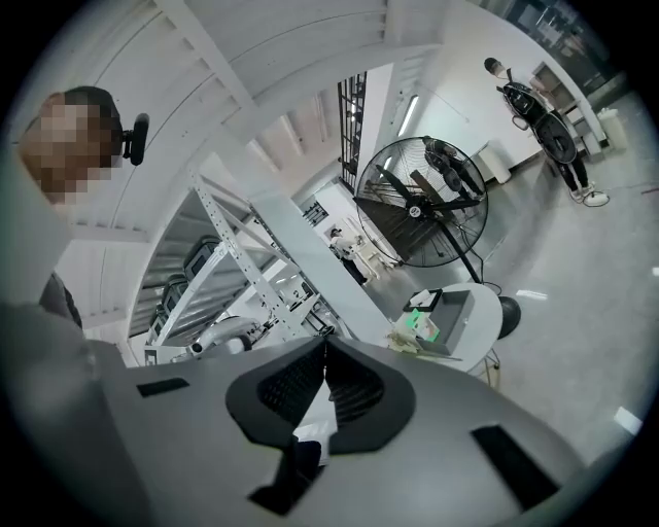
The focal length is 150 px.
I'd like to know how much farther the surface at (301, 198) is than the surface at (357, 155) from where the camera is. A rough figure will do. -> 1.9 metres
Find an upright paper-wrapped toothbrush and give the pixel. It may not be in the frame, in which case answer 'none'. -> none
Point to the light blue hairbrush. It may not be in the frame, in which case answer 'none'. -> none
